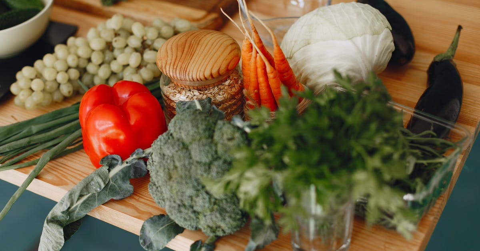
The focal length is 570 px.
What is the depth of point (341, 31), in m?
0.707
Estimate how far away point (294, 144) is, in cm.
47.1
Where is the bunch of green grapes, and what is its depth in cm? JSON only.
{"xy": [96, 60], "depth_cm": 78.5}
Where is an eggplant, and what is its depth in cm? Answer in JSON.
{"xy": [440, 93], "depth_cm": 68.2}
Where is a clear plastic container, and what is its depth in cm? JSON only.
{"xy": [437, 177], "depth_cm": 52.5}
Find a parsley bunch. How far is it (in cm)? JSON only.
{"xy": [325, 155], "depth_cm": 46.5}
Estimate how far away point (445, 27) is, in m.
0.867
